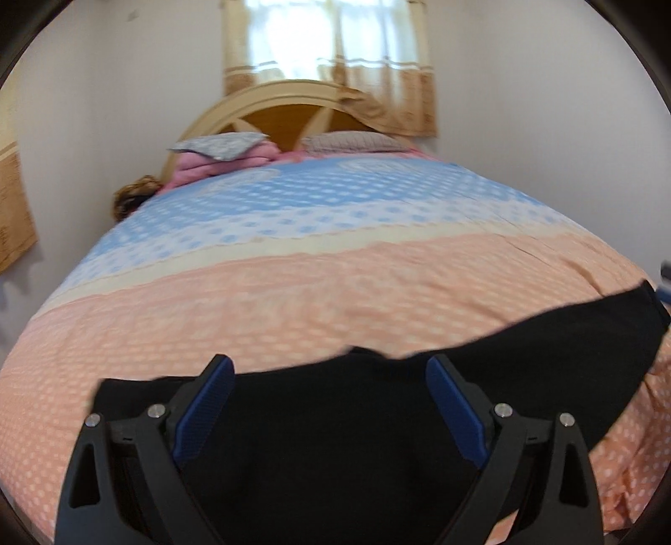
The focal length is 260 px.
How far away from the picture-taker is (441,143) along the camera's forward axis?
166.9 cm

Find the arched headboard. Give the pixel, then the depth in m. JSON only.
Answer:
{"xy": [293, 112], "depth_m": 1.412}

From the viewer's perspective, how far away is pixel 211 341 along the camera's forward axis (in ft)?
0.824

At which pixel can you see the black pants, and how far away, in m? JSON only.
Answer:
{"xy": [335, 439], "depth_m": 0.149}

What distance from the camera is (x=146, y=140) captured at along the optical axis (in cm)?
129.2

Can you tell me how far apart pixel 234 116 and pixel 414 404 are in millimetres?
1834

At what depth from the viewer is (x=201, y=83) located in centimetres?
119.2

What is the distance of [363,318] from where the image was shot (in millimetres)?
264

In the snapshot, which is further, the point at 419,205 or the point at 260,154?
the point at 260,154

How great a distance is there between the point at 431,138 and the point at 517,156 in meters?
0.698

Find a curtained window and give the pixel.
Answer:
(327, 37)

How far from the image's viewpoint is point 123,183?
1.388 metres

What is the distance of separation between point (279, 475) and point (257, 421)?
45 millimetres

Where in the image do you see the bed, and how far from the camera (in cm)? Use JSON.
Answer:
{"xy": [293, 302], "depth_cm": 29.8}

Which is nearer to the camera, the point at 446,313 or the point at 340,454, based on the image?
the point at 340,454

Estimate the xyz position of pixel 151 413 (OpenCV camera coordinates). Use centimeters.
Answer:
(-5.9, 4.3, 6.3)

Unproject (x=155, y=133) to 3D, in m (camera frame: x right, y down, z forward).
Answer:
(-1.243, -1.093, 1.289)

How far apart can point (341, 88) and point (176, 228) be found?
1503mm

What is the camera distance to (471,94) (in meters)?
1.340

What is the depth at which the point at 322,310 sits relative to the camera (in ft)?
0.932

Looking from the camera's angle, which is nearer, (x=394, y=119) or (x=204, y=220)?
(x=204, y=220)
